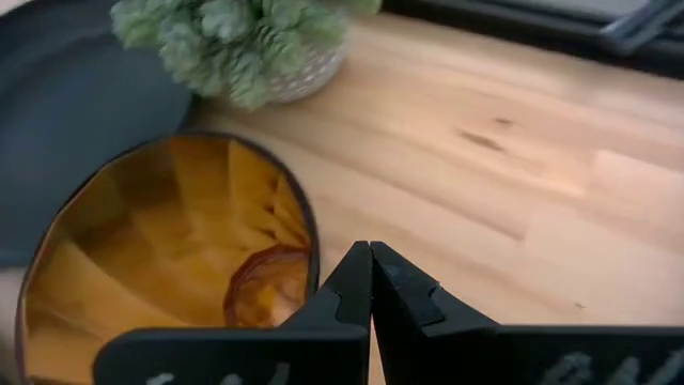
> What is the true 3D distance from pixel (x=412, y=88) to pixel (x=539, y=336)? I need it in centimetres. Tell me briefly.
Taking depth into account, pixel (x=412, y=88) and pixel (x=539, y=336) are 22.9 centimetres apart.
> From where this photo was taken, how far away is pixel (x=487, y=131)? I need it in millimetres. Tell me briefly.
The camera is separated from pixel (x=487, y=131) by 222 millimetres.
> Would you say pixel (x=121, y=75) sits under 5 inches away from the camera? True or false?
False.
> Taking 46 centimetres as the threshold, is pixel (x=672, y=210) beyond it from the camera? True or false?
False.
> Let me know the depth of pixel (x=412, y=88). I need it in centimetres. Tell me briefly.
Pixel (x=412, y=88) sits 24.3 centimetres from the camera.
